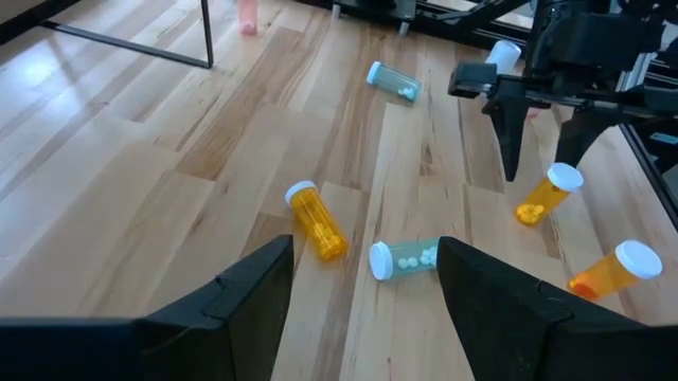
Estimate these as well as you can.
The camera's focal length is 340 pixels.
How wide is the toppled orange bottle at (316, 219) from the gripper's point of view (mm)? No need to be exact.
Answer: 23 millimetres
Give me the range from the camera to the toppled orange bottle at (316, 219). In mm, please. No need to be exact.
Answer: 270 millimetres
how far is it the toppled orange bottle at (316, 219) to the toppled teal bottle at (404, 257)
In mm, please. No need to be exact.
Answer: 73 millimetres
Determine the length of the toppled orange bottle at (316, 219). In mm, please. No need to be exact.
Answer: 65 millimetres
